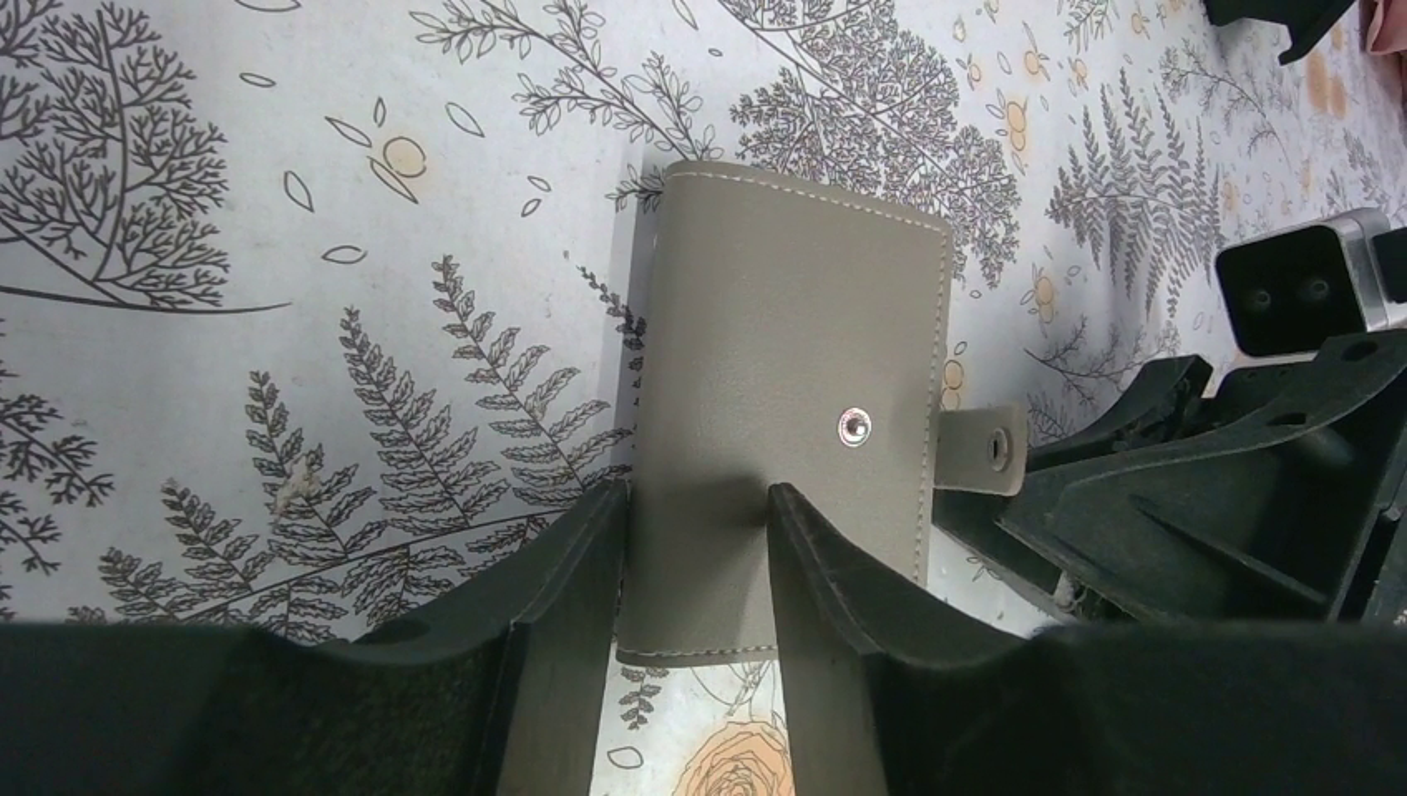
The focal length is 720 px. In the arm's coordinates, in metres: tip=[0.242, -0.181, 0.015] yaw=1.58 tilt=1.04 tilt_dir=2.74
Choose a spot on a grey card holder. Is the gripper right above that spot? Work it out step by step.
Grey card holder: at (803, 269)
Where the gripper would land: (696, 495)
Offset right in the picture ≈ 0.020 m
Offset up in the picture ≈ 0.049 m
Picture right, in the arm's axes = (cos(yaw), sin(yaw)) = (cos(1.58), sin(1.58)) = (-0.009, 1.000)
Picture up, in the arm's axes = (-sin(yaw), cos(yaw)) = (-1.000, -0.009)
Move = offset right * picture right + offset up * picture up = 0.020 * (-0.009, 1.000) + 0.049 * (-1.000, -0.009) = (-0.049, 0.020) m
New position = tip + move = (0.242, -0.181) + (-0.049, 0.020) = (0.193, -0.161) m
Length of the move = sqrt((-0.049)^2 + 0.020^2) = 0.053 m
Lined up (within 0.02 m)? 0.053 >= 0.02, so no
